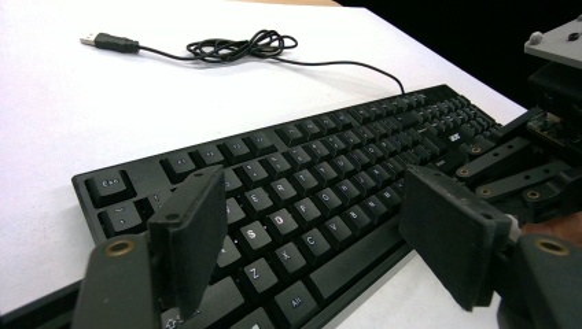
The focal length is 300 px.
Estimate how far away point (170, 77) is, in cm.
26.6
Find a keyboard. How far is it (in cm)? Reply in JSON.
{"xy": [316, 167], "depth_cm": 20.6}
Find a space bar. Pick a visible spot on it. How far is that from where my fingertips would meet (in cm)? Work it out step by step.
Where the fingertips would meet: pixel (316, 184), depth ≈ 11.4 cm
Space bar: pixel (330, 278), depth ≈ 15.6 cm
Ahead = object depth − fingertip depth = 15.6 − 11.4 = 4.2 cm
Right of the fingertips ≈ 1.1 cm
Down from the fingertips ≈ 5.2 cm
Straight-line distance = √(ahead² + right² + down²) = √(4.2² + 1.1² + 5.2²) = 6.8 cm
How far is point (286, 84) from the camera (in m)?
0.317
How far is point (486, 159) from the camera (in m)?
0.190
